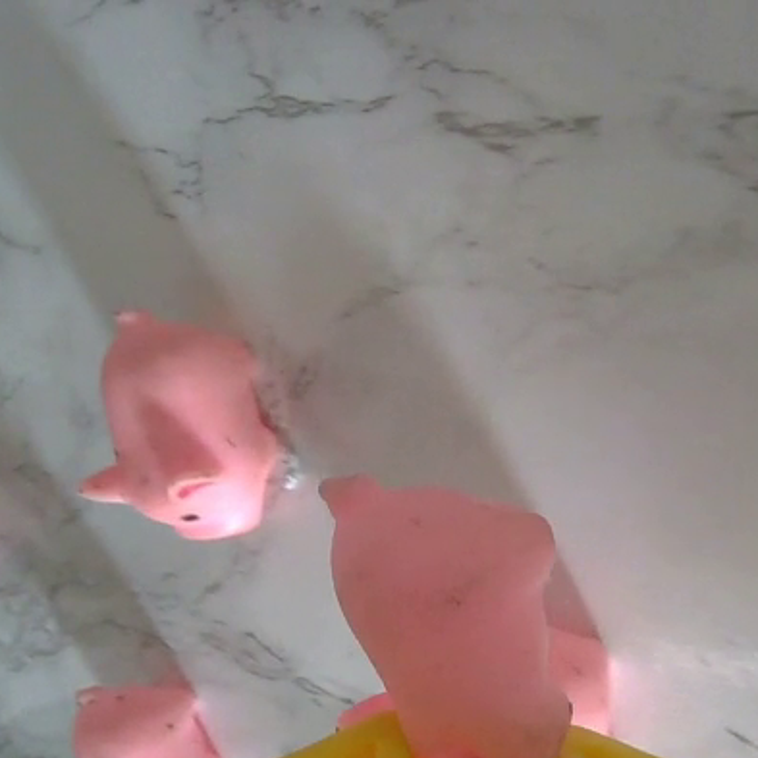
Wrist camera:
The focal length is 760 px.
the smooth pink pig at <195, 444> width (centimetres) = 3
